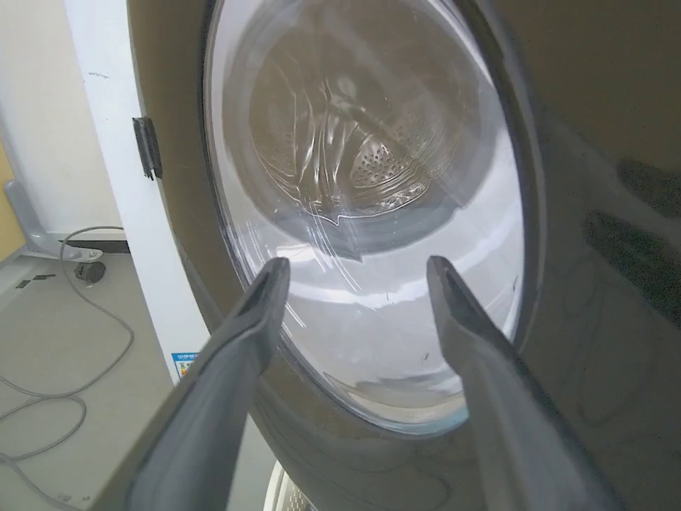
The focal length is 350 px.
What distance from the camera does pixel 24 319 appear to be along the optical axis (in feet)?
2.730

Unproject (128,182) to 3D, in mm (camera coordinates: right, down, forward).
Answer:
(-245, -85, 408)

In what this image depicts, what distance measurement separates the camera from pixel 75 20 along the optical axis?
32.4cm

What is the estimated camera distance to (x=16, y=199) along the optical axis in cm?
88.7

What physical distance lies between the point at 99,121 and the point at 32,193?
31.99 inches

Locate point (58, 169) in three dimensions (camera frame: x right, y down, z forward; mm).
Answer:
(-737, -225, 920)

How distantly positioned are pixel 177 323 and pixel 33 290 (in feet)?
2.223

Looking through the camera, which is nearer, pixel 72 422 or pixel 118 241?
pixel 72 422

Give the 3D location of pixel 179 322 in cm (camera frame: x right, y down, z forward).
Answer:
(-23.8, 9.9, 52.9)

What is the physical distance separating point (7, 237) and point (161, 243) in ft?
2.426

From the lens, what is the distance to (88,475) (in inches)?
21.46

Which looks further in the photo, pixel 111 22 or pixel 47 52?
pixel 47 52

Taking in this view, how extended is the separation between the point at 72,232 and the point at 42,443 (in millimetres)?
638

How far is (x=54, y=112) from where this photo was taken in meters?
0.845

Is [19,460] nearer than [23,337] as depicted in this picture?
Yes

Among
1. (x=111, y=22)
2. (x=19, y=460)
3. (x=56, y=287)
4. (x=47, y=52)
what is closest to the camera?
(x=111, y=22)

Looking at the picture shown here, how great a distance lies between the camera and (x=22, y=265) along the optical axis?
38.07 inches

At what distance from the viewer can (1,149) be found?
0.844m

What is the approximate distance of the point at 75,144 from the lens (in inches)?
35.03

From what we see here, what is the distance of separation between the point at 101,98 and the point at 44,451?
576 mm

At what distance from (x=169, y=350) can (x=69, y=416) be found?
0.259 meters

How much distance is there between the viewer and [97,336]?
78.8cm

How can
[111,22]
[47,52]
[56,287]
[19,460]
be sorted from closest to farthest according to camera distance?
[111,22], [19,460], [47,52], [56,287]
